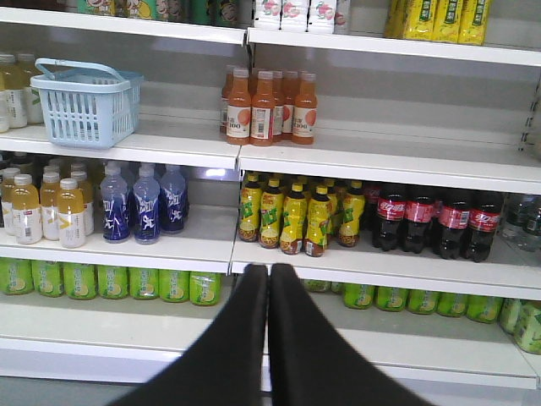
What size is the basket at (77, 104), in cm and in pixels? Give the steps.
Physical span ≈ 24.6 cm
Edges: (41, 100), (137, 111)
Span in pixels = √((137 − 41)² + (111 − 100)²) = 97 px
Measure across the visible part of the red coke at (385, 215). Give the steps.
Physical span ≈ 7.5 cm
Edges: (376, 214), (402, 219)
Span in pixels = √((402 − 376)² + (219 − 214)²) = 26 px
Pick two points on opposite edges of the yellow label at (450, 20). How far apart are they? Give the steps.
Physical span ≈ 5.6 cm
Edges: (435, 18), (459, 22)
Span in pixels = √((459 − 435)² + (22 − 18)²) = 24 px
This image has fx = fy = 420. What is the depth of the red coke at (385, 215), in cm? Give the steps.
Distance from the camera = focal length × physical span / span in pixels = 420 × 7.5 / 26 = 121.2 cm
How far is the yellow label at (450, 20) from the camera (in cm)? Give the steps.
Distance from the camera = focal length × physical span / span in pixels = 420 × 5.6 / 24 = 98.0 cm
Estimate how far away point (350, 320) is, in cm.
135.0
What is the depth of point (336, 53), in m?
1.279
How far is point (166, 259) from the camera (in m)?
1.144
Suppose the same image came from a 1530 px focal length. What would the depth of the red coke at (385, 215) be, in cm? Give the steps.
Distance from the camera = focal length × physical span / span in pixels = 1530 × 7.5 / 26 = 441.3 cm
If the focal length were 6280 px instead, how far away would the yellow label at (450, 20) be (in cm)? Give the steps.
Distance from the camera = focal length × physical span / span in pixels = 6280 × 5.6 / 24 = 1465.3 cm
